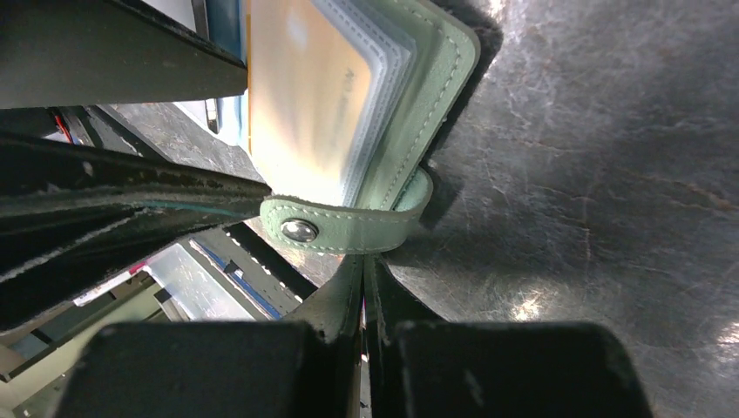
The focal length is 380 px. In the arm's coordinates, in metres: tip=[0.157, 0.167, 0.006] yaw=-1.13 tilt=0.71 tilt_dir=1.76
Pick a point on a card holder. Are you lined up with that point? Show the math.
Card holder: at (435, 97)
Where the gripper would land, going straight down: (368, 250)
Error right in the picture ≈ 0.026 m
Error up in the picture ≈ 0.075 m
Picture right, in the arm's axes = (cos(yaw), sin(yaw)) = (cos(-1.13), sin(-1.13)) = (0.427, -0.904)
Picture up, in the arm's axes = (-sin(yaw), cos(yaw)) = (0.904, 0.427)
Move = error right × picture right + error up × picture up = 0.026 × (0.427, -0.904) + 0.075 × (0.904, 0.427) = (0.079, 0.009) m
Target = tip + move = (0.157, 0.167) + (0.079, 0.009) = (0.236, 0.176) m
Length of the move = √(0.079² + 0.009²) = 0.080 m
Lined up (within 0.02 m)? 0.080 ≥ 0.02, so no
